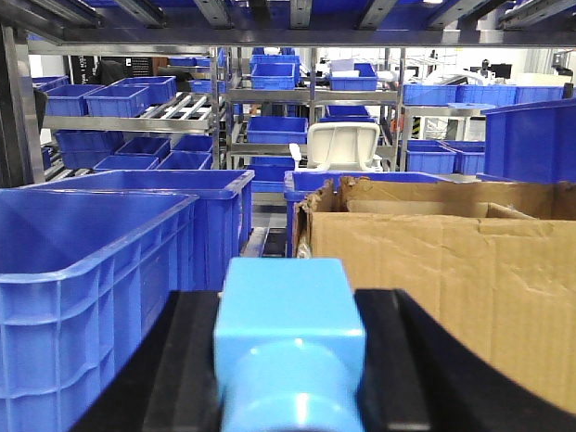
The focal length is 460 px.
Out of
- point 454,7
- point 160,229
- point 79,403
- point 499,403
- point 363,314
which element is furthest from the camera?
point 454,7

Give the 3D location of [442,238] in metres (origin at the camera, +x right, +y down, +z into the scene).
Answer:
(0.125, 0.018, 0.373)

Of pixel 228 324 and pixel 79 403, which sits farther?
pixel 79 403

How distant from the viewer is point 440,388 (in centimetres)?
8.2

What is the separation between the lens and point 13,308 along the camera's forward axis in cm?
28.1

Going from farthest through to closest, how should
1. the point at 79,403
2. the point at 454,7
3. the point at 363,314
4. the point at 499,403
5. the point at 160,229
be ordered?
the point at 454,7 > the point at 160,229 > the point at 79,403 > the point at 363,314 > the point at 499,403

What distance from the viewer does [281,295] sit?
0.332ft

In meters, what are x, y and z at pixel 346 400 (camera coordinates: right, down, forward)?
(0.010, 0.033, 0.084)

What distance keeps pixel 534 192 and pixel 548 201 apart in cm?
2.2

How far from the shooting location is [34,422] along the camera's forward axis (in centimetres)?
30.0

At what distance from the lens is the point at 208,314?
0.101 metres

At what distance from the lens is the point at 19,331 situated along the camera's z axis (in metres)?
0.285

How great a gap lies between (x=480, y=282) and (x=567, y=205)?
30.0 centimetres

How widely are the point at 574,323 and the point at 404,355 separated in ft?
1.184

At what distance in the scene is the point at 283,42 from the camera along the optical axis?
3.013 ft

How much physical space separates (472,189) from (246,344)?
0.625 meters

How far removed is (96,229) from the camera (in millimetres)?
682

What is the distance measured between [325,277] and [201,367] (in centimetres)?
3.6

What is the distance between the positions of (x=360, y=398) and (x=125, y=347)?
0.343 m

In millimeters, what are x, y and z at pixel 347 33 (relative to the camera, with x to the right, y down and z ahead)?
(121, -371, 926)

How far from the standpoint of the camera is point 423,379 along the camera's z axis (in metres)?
0.088

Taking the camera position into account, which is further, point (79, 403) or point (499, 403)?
point (79, 403)

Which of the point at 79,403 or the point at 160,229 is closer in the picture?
the point at 79,403
